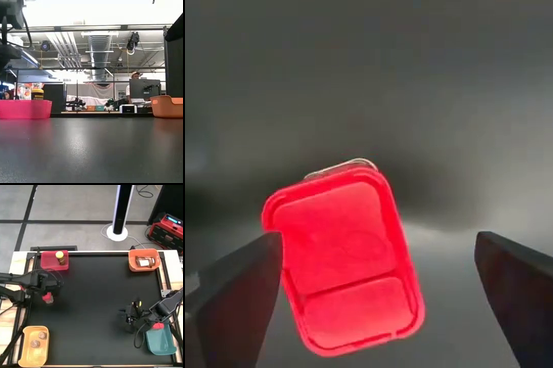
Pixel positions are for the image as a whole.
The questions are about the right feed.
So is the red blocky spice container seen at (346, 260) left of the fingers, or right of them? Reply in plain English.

My answer: left.

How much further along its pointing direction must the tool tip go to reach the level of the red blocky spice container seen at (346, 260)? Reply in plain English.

About 0.3 in, forward only.

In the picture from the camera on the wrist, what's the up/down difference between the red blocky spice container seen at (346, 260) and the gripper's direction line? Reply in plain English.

Estimate: 0.4 in down.

